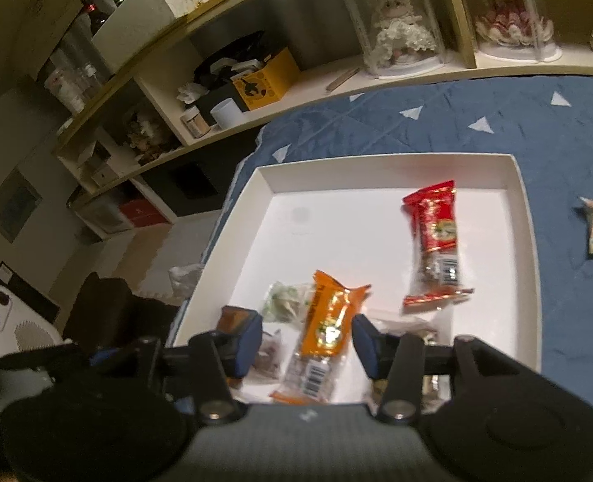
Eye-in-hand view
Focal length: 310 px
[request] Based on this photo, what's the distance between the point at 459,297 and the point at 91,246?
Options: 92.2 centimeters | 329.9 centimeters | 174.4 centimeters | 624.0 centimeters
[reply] 174.4 centimeters
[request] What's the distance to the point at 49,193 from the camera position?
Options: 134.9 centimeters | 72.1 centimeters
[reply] 134.9 centimeters
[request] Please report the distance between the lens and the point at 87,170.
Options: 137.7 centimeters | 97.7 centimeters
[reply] 97.7 centimeters
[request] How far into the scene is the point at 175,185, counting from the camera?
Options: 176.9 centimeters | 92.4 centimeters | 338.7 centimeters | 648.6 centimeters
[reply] 92.4 centimeters
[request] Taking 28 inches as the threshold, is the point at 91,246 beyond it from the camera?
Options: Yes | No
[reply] Yes
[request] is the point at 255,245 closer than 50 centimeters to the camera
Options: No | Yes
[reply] Yes
